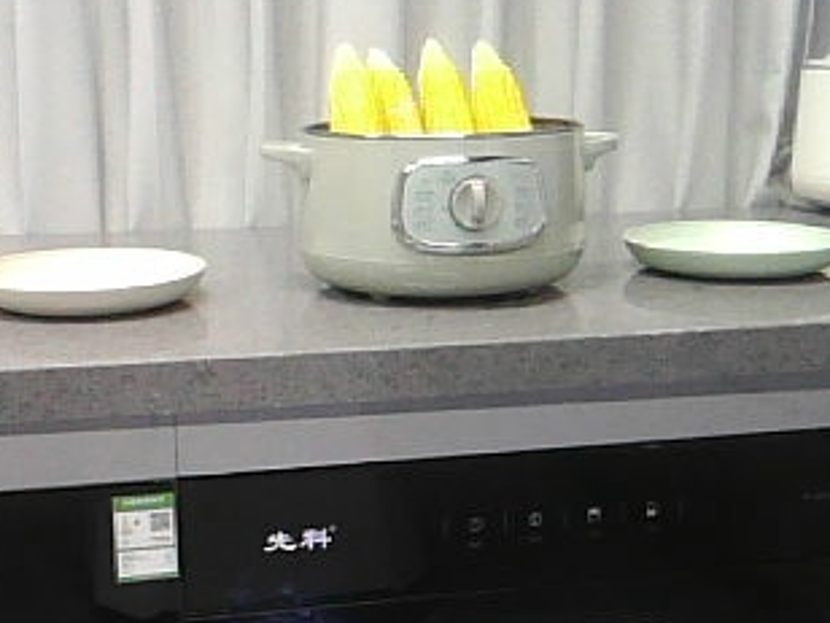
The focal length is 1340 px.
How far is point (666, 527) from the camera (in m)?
1.032
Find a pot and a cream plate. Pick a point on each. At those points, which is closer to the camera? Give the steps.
Pot: at (408, 211), depth ≈ 102.3 cm
Cream plate: at (701, 249), depth ≈ 113.6 cm
Depths: 102.3 < 113.6
Closer to the camera: pot
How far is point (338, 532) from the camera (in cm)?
98.0
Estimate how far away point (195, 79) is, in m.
1.486
